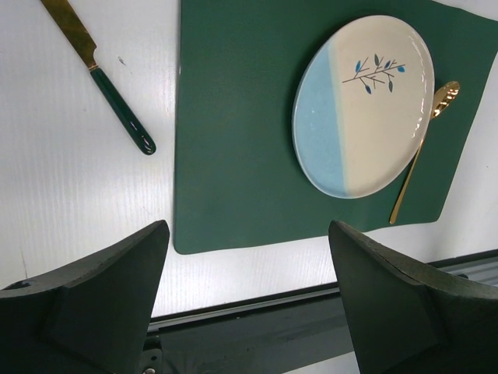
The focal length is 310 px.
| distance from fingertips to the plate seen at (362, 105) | 267 mm |
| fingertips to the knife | 184 mm |
